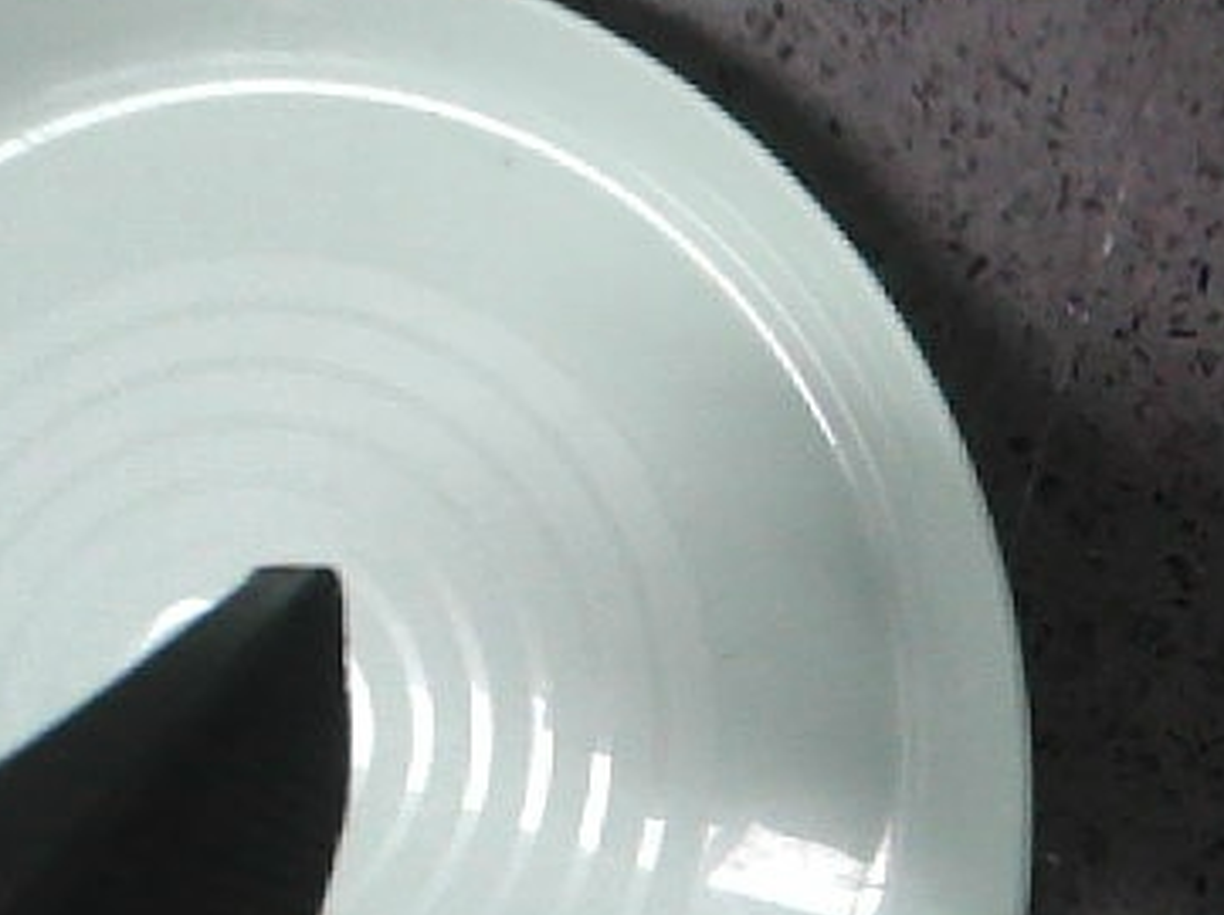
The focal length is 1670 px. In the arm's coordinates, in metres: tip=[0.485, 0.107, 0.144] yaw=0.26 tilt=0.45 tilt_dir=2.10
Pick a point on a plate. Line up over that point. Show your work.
Plate: at (188, 259)
Spot straight below the gripper: (892, 573)
Gap right in the picture ≈ -0.088 m
Gap up in the picture ≈ 0.036 m
Picture right, in the arm's axes = (cos(yaw), sin(yaw)) = (cos(0.26), sin(0.26)) = (0.966, 0.257)
Picture up, in the arm's axes = (-sin(yaw), cos(yaw)) = (-0.257, 0.966)
Move = gap right × picture right + gap up × picture up = -0.088 × (0.966, 0.257) + 0.036 × (-0.257, 0.966) = (-0.094, 0.012) m
New position = tip + move = (0.485, 0.107) + (-0.094, 0.012) = (0.391, 0.119) m
Length of the move = √((-0.094)² + 0.012²) = 0.095 m
Already lined up (within 0.02 m)? 0.095 ≥ 0.02, so no
